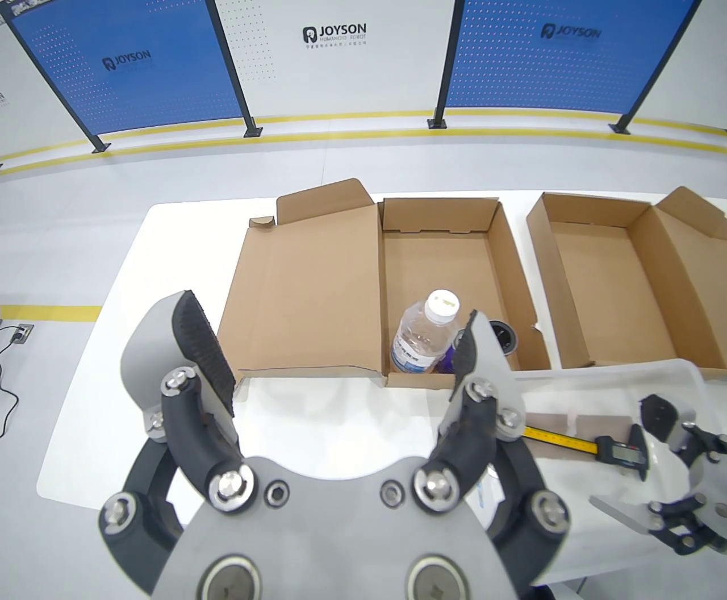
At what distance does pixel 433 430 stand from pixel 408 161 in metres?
1.957

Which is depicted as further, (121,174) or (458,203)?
(121,174)

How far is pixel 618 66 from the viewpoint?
5.381ft

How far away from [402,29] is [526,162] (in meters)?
1.183

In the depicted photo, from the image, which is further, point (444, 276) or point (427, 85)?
point (427, 85)

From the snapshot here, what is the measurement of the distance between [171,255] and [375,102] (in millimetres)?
2171

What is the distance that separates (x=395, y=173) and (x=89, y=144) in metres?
2.878

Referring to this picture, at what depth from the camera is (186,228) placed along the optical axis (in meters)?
0.582

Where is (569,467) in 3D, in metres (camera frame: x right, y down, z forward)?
(0.298, 0.217, 0.337)

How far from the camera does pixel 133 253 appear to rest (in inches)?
22.17

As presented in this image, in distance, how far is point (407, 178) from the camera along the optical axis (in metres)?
1.815

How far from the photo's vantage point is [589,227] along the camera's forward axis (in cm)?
51.4

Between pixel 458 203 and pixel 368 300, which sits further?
pixel 458 203

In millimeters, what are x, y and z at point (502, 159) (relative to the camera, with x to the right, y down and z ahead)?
(1102, -1001, 1838)

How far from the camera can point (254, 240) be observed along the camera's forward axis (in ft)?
1.776

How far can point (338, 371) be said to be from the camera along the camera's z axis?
0.358 metres

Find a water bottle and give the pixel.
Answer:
(422,334)

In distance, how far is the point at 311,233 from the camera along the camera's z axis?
50.7 cm
